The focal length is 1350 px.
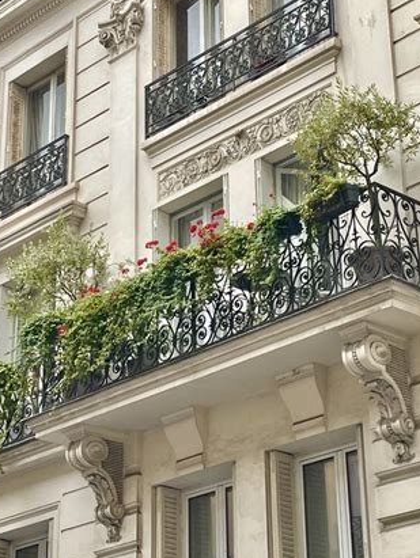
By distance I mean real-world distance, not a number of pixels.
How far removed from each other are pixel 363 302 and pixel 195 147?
4166mm

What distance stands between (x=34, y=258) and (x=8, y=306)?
72cm

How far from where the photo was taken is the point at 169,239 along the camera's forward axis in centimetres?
1467

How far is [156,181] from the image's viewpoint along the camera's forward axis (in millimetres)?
14858

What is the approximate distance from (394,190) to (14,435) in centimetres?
546

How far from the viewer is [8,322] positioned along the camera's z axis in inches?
653

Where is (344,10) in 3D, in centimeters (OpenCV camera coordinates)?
(135, -270, 1346)

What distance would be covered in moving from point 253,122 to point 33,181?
3871mm

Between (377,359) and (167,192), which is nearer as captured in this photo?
(377,359)

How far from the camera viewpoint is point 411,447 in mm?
11195

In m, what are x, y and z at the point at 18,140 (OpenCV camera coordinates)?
(-2.51, -1.82, 17.70)

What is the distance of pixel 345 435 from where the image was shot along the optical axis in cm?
1200

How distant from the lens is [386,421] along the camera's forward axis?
11.2m

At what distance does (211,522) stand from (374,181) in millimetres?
3666

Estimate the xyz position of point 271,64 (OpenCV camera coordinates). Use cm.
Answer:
(64, -223, 1396)

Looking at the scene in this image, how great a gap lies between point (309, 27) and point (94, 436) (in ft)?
15.3

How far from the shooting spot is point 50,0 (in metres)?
17.6

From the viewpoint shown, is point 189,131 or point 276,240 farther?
point 189,131

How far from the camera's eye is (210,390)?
1256 cm

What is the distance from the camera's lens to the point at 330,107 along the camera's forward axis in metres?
12.1

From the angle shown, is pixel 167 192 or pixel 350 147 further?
pixel 167 192
